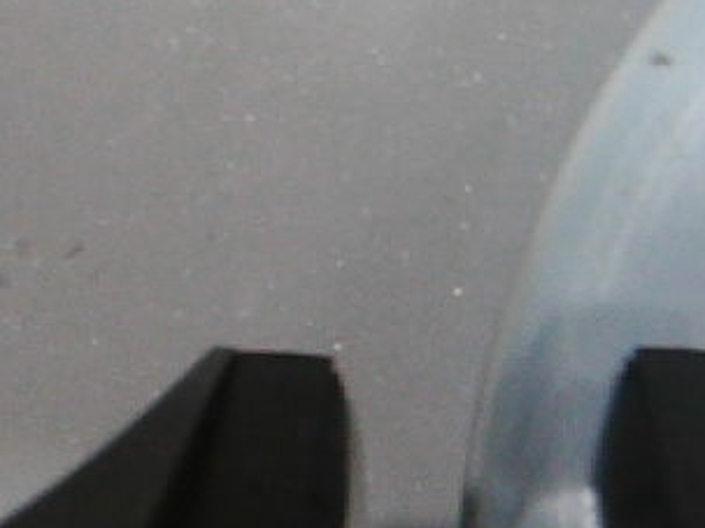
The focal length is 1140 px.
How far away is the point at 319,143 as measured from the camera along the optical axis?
0.12 m

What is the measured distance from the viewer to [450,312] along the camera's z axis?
125mm

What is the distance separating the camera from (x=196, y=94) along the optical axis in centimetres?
12.0

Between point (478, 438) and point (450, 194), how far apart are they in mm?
28

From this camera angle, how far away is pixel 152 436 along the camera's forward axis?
9.8 cm

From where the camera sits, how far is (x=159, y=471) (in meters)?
0.09

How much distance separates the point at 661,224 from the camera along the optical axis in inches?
4.82

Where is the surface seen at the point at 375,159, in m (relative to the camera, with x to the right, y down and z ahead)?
(0.002, -0.011, 0.121)

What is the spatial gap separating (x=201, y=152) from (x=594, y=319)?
46mm

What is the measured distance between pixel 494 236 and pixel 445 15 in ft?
0.08

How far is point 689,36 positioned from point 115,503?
7.3cm

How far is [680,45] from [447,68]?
25 mm

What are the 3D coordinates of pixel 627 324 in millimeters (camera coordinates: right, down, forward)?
(30, 7, 125)

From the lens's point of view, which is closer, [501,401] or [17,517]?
[17,517]

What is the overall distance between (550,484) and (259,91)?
0.176 ft

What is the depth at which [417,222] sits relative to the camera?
0.400 feet

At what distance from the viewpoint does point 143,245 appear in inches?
4.91

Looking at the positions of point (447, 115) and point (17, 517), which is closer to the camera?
point (17, 517)

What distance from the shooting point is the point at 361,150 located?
0.396ft

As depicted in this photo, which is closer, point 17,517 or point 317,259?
point 17,517

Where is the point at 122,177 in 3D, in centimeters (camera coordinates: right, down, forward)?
(-2.4, -0.9, 12.3)
